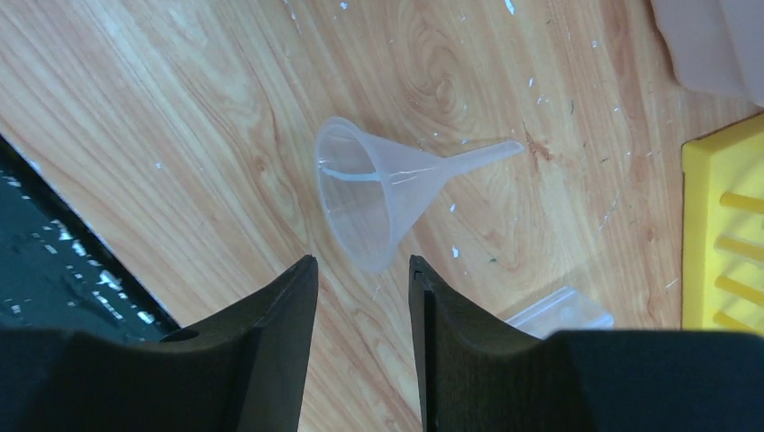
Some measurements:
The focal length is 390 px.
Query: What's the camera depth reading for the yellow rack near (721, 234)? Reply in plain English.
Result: I'd estimate 24.8 cm.
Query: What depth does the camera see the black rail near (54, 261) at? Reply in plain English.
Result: Approximately 16.1 cm.
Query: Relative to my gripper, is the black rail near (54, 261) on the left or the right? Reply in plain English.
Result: Easy: left.
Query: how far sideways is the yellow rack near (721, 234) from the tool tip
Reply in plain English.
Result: It comes to 22.7 cm to the right.
